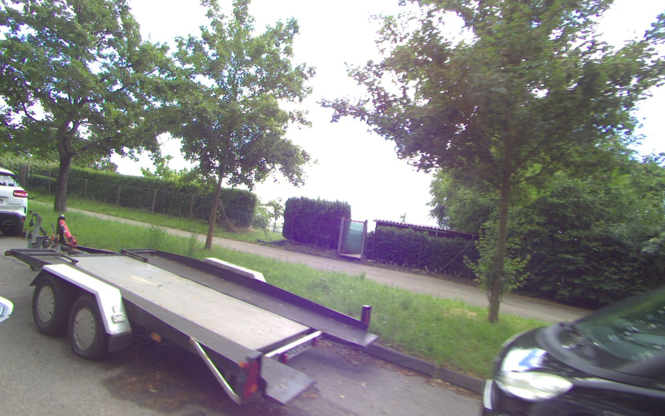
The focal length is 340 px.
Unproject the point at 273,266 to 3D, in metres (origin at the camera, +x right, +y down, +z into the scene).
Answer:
(-1.41, 1.11, 7.94)

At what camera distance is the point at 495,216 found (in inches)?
505

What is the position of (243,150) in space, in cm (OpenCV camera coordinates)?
(-233, -165, 881)

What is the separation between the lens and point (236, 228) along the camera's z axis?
62.7 feet

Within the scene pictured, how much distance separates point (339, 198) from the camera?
1640cm

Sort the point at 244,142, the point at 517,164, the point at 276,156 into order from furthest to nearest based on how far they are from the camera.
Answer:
1. the point at 244,142
2. the point at 276,156
3. the point at 517,164

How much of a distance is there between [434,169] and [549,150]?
1996 mm

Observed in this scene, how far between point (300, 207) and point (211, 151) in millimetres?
8193

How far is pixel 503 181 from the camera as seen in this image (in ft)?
19.6

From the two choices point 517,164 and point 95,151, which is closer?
point 517,164

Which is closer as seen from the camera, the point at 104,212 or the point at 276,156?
the point at 276,156

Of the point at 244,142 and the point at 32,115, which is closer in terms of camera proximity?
the point at 244,142

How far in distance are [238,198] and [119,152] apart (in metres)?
6.31

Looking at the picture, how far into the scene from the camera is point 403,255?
15.1 meters

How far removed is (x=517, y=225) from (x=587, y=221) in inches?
89.5

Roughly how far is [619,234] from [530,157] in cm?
820

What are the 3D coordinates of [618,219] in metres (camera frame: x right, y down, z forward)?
(10.27, 0.09, 12.33)

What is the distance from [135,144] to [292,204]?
30.5 feet

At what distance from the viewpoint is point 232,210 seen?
19.7m

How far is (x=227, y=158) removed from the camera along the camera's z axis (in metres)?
10.1

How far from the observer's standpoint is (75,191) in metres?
25.1

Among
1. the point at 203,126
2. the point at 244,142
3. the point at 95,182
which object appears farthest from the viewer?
the point at 95,182

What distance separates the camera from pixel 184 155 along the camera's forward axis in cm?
1056
